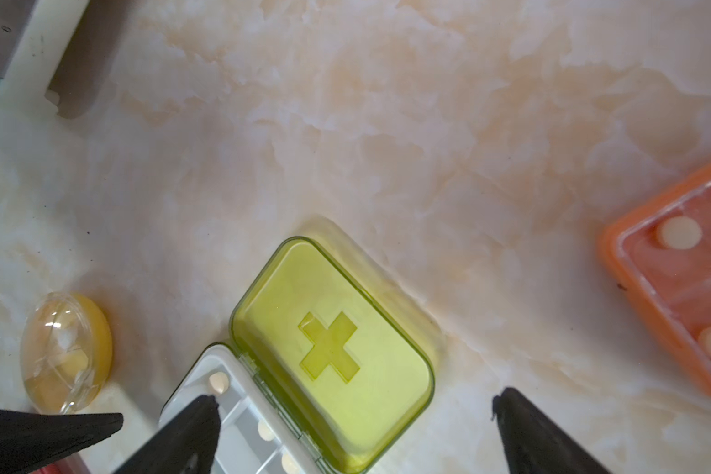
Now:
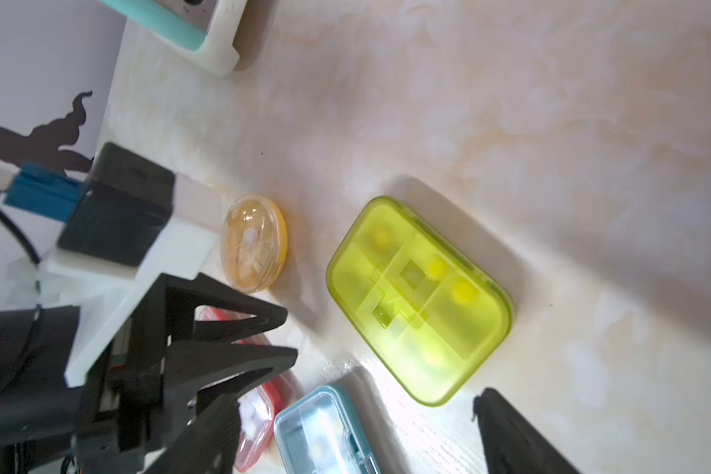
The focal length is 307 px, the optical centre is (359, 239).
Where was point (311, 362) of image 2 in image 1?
out of view
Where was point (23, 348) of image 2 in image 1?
moved
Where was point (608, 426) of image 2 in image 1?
out of view
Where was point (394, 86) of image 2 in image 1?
[241, 201]
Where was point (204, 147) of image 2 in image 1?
[14, 201]
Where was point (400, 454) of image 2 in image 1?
out of view
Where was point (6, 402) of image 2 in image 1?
out of view
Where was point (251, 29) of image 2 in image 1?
[83, 70]
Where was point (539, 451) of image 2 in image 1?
on the gripper
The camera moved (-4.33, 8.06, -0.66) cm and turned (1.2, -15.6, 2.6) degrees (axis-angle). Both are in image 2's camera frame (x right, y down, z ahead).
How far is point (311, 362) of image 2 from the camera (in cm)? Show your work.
Match in image 1: out of view, so can't triangulate
Depth by eye ~ 23.0 cm
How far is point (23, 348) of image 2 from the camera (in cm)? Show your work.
Match in image 1: it moved, so can't triangulate
Depth by eye ~ 14.2 cm
